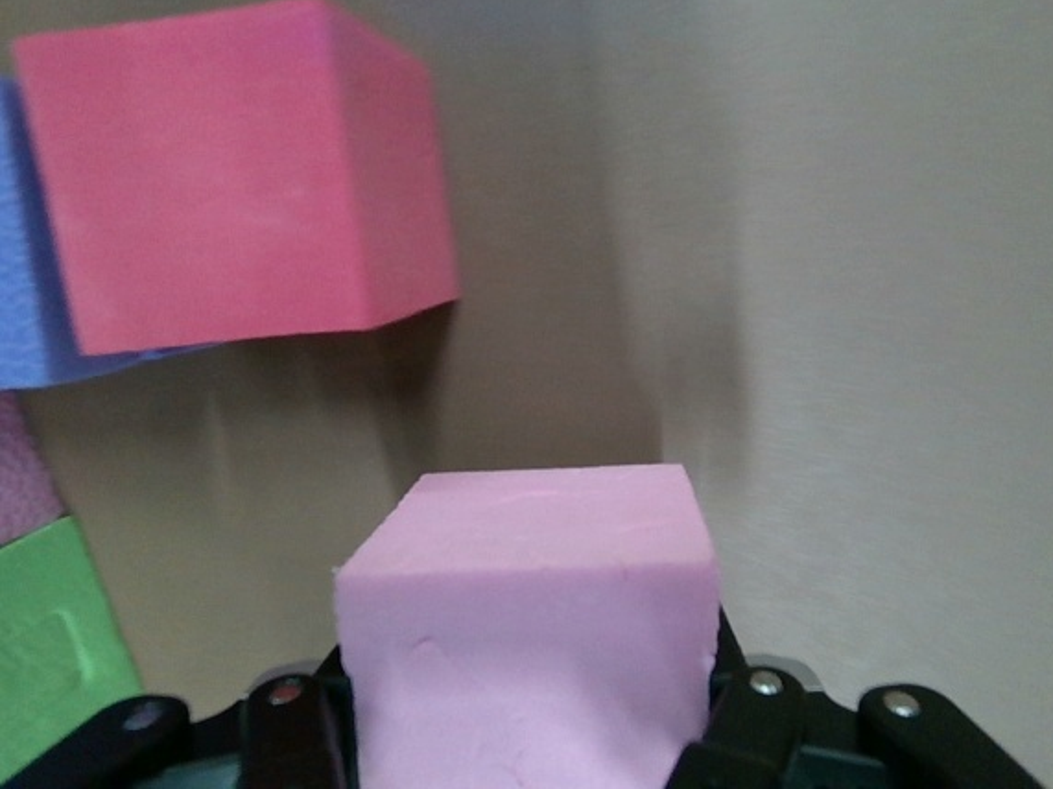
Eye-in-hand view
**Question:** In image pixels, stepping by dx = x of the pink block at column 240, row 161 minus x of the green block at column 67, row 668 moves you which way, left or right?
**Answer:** Right

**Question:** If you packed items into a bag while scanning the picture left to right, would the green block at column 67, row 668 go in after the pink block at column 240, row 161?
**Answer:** No

